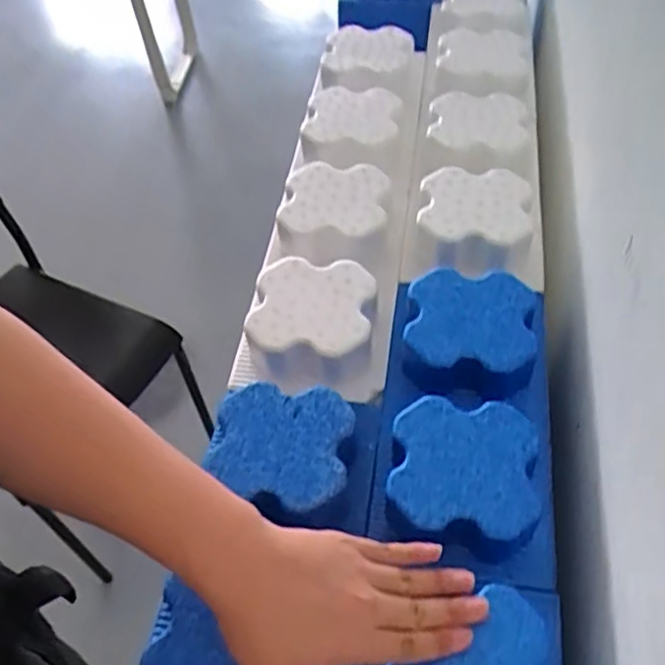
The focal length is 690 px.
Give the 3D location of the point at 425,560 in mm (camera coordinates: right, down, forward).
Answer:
(66, 162, 494)

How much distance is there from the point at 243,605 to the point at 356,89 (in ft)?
2.183

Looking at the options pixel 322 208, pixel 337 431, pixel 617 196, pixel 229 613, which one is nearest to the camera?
pixel 229 613

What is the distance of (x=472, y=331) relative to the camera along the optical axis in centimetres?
63.0

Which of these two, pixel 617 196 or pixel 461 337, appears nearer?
pixel 461 337

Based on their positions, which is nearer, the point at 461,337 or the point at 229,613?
the point at 229,613

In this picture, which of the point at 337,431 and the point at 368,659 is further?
the point at 337,431

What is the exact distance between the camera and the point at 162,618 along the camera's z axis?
49.3 centimetres

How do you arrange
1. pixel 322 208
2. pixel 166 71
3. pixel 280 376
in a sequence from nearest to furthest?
1. pixel 280 376
2. pixel 322 208
3. pixel 166 71

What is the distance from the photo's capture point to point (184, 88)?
264.6 centimetres

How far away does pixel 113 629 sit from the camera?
4.908ft

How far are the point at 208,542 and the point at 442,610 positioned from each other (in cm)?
16.7

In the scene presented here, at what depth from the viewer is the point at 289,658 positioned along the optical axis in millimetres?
420

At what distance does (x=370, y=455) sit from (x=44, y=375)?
298 mm

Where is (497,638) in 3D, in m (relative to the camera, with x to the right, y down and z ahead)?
(0.111, 0.207, 0.470)

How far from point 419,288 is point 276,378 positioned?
0.161 metres

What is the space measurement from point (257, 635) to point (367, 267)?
1.218 feet

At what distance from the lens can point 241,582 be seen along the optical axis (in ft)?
1.392

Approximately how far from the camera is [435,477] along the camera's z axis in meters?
0.540

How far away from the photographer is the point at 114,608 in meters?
1.495

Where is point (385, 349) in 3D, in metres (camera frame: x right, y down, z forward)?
(0.054, 0.018, 0.710)

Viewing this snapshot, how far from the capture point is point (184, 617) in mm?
487

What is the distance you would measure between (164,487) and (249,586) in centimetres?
8.0
